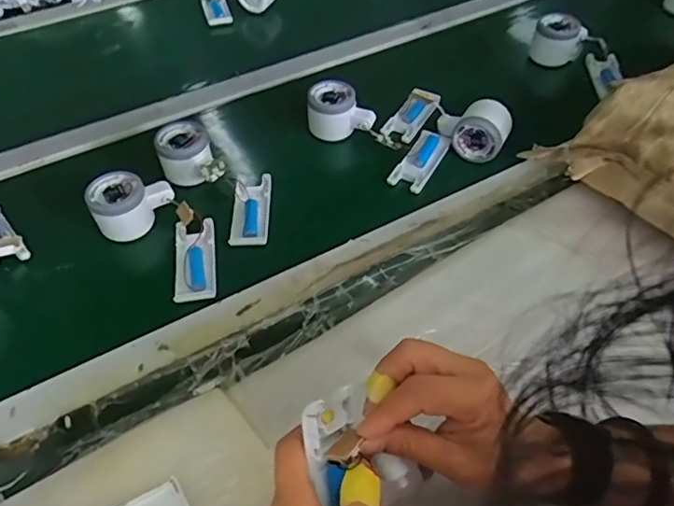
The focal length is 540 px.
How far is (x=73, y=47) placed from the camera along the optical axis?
0.806 metres

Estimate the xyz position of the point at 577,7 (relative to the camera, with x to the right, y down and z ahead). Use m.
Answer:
(0.429, -0.437, 0.972)

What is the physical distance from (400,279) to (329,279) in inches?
2.75

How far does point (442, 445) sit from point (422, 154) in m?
0.408

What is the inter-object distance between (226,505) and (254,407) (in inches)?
3.08

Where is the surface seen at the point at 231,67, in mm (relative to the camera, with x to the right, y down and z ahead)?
(-180, -314, 924)

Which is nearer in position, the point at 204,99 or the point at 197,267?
the point at 197,267

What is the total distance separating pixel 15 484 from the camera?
412 mm

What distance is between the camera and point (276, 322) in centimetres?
50.7

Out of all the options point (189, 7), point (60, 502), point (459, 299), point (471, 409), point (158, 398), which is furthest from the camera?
point (189, 7)

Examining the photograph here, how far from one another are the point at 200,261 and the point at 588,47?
2.027ft

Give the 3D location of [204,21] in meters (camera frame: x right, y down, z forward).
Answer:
(-0.209, -0.367, 0.864)

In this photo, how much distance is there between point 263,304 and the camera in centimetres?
51.7

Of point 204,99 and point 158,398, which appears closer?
point 158,398

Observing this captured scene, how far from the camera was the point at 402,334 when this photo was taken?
0.495 m

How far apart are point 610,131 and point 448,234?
18.0 centimetres

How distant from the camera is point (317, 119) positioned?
0.662 metres

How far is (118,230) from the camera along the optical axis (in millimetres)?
576

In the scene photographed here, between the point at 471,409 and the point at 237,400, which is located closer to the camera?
the point at 471,409

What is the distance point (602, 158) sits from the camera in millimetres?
518

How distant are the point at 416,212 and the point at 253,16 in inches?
19.98

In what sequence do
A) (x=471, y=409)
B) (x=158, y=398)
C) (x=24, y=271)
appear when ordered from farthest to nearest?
(x=24, y=271) > (x=158, y=398) > (x=471, y=409)

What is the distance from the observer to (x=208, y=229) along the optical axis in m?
0.574
